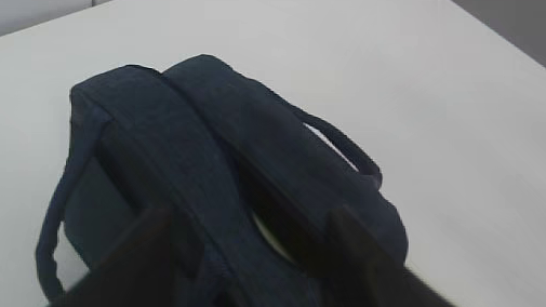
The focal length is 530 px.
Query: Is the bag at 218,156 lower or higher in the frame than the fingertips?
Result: higher
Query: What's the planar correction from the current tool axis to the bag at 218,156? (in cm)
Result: 1.6 to the left and 6.5 down
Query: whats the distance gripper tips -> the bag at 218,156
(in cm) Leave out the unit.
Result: 19.4
